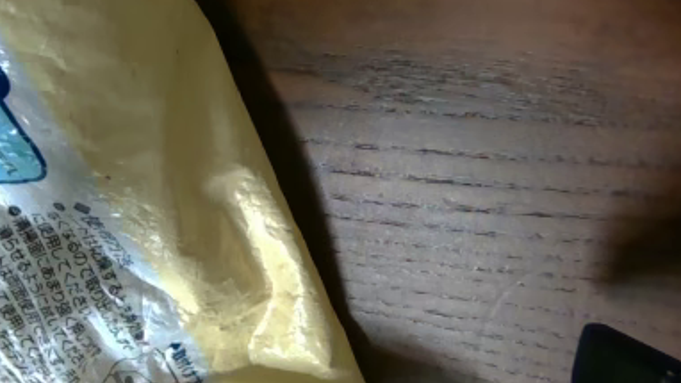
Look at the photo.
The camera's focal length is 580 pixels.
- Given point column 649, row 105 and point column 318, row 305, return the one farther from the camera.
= point column 318, row 305
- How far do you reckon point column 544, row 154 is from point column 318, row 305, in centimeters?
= 5.3
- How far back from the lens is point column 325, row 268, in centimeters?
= 12.7
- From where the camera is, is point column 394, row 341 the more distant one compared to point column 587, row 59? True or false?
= True
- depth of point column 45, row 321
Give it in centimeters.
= 10.1
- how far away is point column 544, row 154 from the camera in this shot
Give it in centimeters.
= 10.1
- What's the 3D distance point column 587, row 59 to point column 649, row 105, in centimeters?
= 1.2
